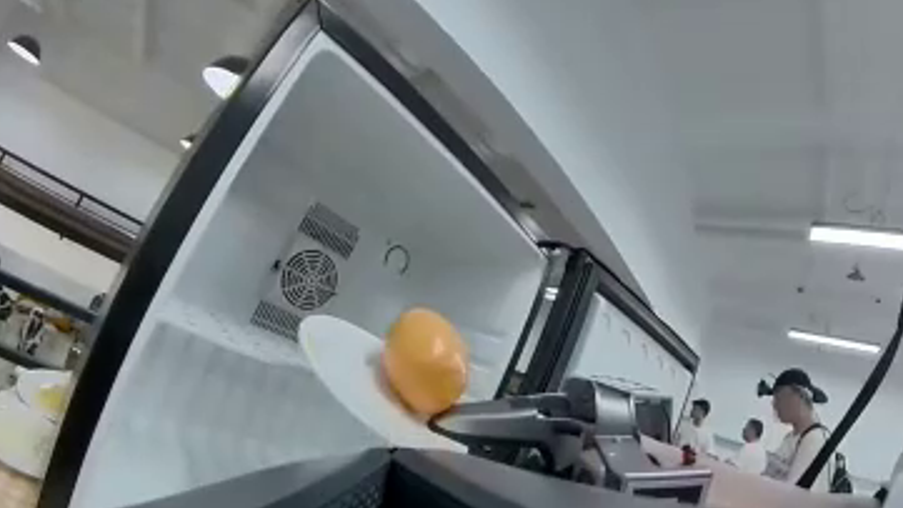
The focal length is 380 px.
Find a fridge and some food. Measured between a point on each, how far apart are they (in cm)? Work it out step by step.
Fridge: at (326, 191), depth: about 48.4 cm
Food: at (426, 351), depth: about 28.1 cm
Gap in the image plane: about 20.3 cm
Depth gap = 48.4 - 28.1 = 20.3 cm
Total distance = sqrt(gap in the image plane^2 + depth gap^2) = sqrt(20.3^2 + 20.3^2) = 28.7 cm
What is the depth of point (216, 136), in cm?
21.4
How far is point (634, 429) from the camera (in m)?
0.224
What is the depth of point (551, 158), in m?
1.796
